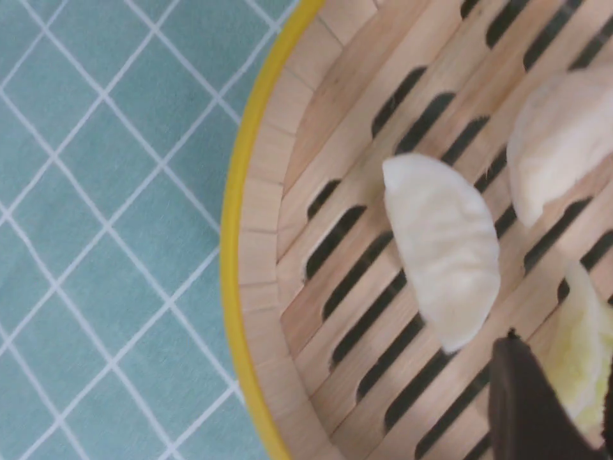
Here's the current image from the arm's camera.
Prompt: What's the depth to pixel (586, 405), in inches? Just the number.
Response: 6.9

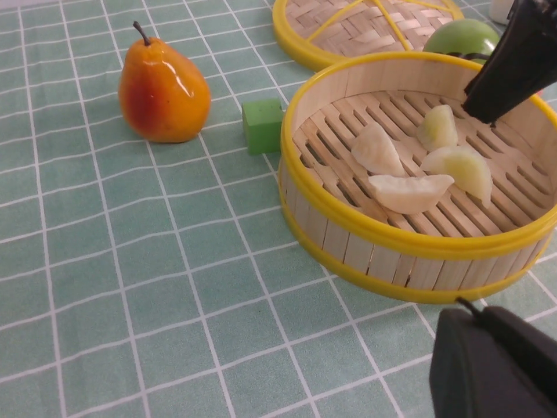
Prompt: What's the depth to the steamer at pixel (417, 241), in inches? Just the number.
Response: 12.9

